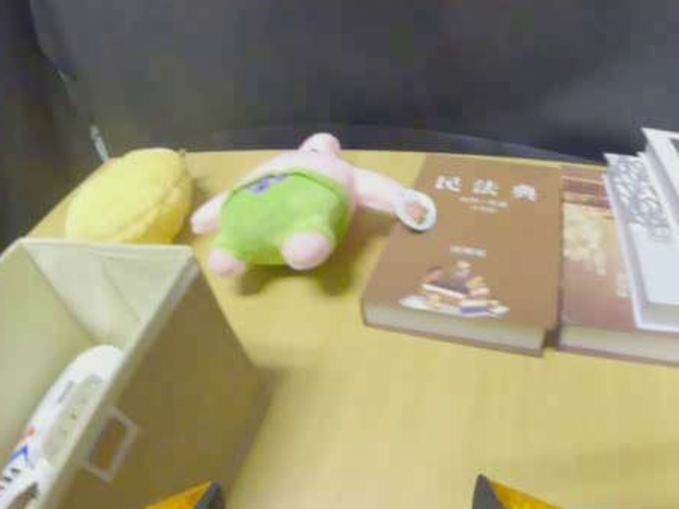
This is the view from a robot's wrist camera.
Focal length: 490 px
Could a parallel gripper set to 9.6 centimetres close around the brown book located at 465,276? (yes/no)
No.

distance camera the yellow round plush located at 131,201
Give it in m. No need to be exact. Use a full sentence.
The yellow round plush located at 131,201 sits 0.52 metres from the camera.

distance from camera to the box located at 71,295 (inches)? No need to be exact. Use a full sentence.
The box located at 71,295 appears at a camera distance of 15 inches.

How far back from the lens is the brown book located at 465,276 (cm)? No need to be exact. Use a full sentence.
From where the picture was taken, the brown book located at 465,276 is about 43 centimetres away.

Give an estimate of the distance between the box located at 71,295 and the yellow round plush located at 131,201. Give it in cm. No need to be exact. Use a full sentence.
The actual distance between the box located at 71,295 and the yellow round plush located at 131,201 is close to 20 centimetres.

